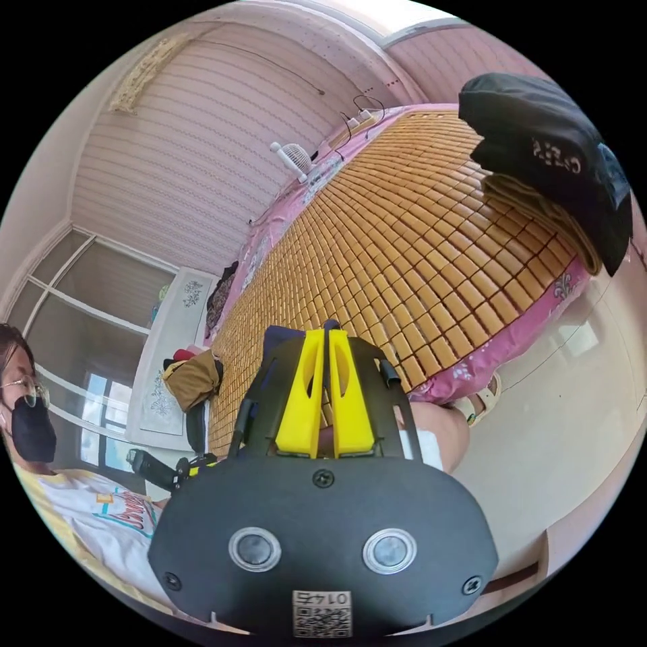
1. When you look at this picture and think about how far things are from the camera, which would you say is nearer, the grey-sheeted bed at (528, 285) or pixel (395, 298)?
not in frame
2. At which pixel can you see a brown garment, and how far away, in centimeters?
(192, 377), 87.2 cm
